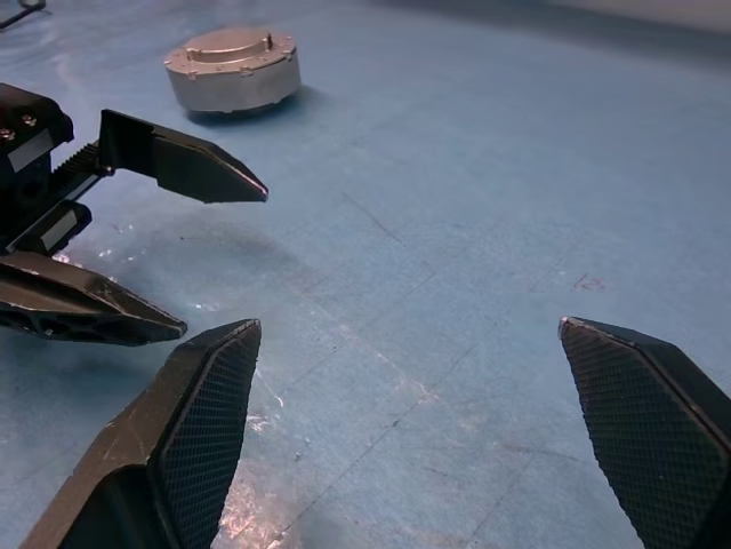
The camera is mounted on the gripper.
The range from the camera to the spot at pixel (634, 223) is 23.4 cm.
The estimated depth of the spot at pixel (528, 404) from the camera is 16.1 cm.
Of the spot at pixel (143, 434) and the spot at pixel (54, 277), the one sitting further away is the spot at pixel (54, 277).
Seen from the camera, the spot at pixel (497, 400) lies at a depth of 16.3 cm.
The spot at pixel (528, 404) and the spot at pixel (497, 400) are 1.1 cm apart.
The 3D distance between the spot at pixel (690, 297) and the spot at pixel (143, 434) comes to 21.9 cm.
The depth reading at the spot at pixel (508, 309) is 19.5 cm.
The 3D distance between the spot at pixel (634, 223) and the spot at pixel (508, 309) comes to 9.8 cm.
